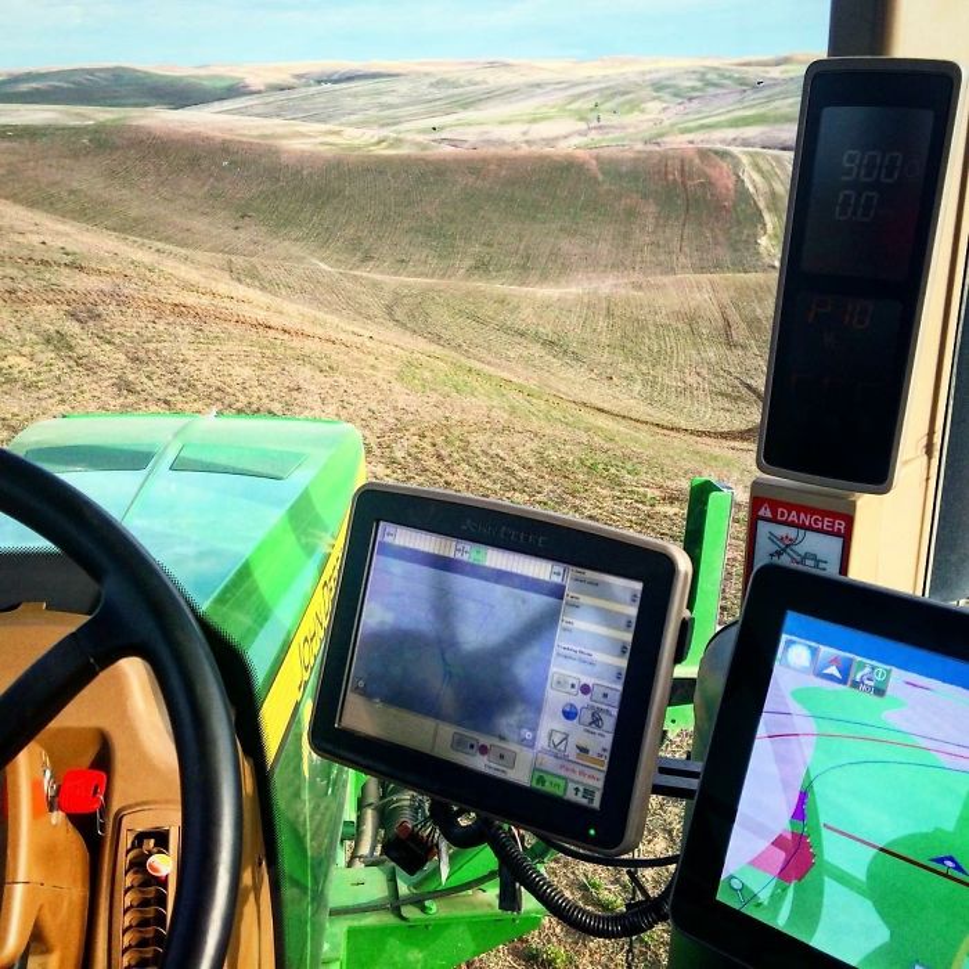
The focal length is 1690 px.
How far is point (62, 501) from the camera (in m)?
1.189
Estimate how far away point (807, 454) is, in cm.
152.9
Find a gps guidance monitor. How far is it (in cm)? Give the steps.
Location: (501, 662)
Edges: (343, 568), (656, 748)
Size in pixels = sqrt((656 - 343)**2 + (748 - 568)**2) = 361 px
Physical size ~ 26.6 cm
Depth = focal length * physical size / size in pixels = 1690 * 26.6 / 361 = 124.5 cm
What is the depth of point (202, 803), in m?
1.127
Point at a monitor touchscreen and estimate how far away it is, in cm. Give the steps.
Location: (492, 660)
Edges: (364, 602), (616, 713)
Size in pixels = sqrt((616 - 364)**2 + (713 - 602)**2) = 275 px
Physical size ~ 20.3 cm
Depth = focal length * physical size / size in pixels = 1690 * 20.3 / 275 = 124.8 cm
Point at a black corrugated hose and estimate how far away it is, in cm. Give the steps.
Location: (569, 907)
Edges: (478, 822), (648, 930)
Size in pixels = sqrt((648 - 478)**2 + (930 - 822)**2) = 201 px
Physical size ~ 16.4 cm
Depth = focal length * physical size / size in pixels = 1690 * 16.4 / 201 = 137.9 cm
